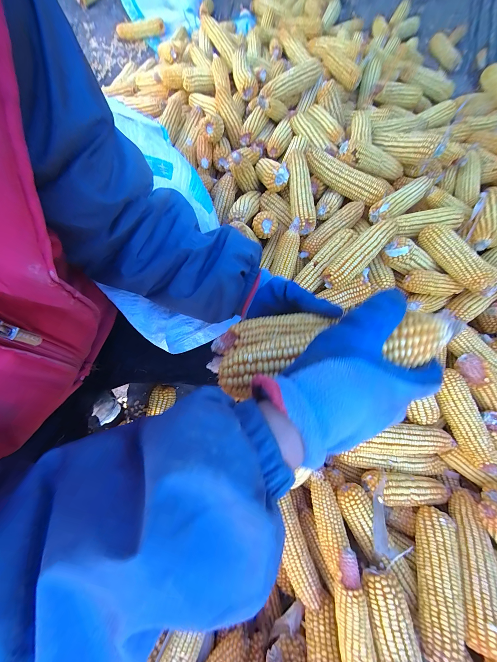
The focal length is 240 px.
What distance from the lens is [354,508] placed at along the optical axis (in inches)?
15.73

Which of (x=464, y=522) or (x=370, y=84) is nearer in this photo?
(x=464, y=522)

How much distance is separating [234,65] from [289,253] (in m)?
0.786

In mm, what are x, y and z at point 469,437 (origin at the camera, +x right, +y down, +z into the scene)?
(407, 196, 435)

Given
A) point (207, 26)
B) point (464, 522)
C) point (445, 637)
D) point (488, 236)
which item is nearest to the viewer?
point (445, 637)

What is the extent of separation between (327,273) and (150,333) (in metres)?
0.361

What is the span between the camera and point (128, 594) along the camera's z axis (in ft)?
0.290

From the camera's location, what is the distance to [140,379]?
1.326 feet

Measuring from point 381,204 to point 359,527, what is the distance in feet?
2.095

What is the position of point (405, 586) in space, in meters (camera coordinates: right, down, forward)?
(0.241, 0.393, 0.363)

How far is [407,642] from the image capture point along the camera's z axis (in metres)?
0.307

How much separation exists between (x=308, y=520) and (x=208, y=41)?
1.617 meters

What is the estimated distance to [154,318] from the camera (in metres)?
0.380

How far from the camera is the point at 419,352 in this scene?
186mm

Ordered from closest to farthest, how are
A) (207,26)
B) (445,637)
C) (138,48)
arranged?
(445,637), (207,26), (138,48)

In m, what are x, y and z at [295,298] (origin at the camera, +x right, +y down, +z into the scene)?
(0.058, -0.040, 0.289)

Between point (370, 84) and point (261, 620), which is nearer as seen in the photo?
point (261, 620)

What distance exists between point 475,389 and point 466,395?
41 millimetres

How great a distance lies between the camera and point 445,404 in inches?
18.31

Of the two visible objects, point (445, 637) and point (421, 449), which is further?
point (421, 449)

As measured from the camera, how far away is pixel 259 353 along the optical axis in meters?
0.220

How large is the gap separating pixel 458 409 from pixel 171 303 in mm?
553

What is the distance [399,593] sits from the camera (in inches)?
13.10
